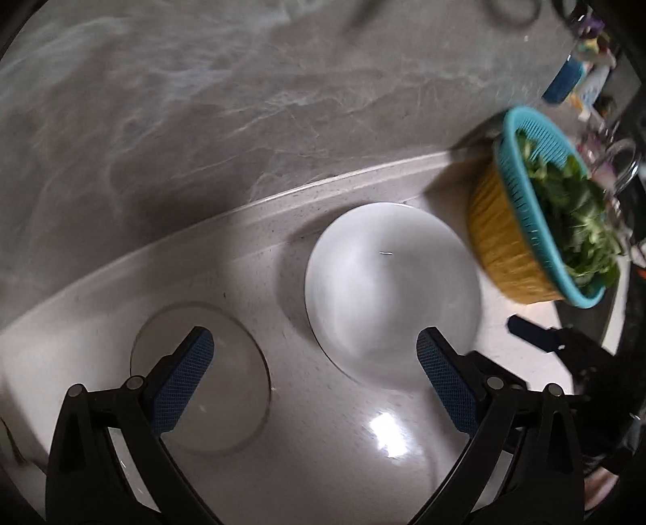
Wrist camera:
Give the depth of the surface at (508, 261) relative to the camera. Roughly 255 millimetres from the viewpoint.
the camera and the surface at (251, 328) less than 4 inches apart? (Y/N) N
